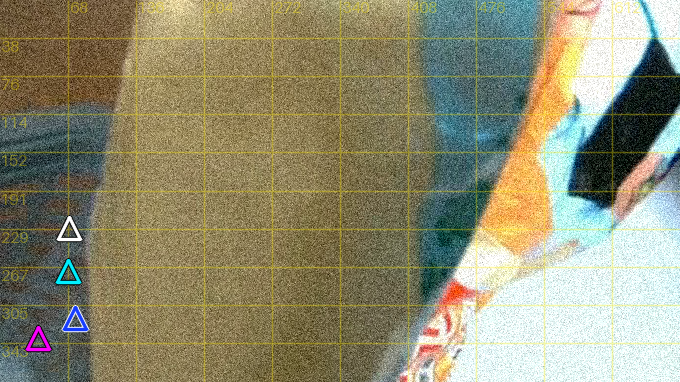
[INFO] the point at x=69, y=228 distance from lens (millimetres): 372
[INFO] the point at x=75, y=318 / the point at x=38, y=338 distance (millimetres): 49
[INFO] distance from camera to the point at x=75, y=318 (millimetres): 423
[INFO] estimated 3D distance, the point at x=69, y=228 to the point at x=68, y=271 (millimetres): 44
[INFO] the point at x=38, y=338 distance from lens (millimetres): 446
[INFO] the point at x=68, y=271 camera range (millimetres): 401
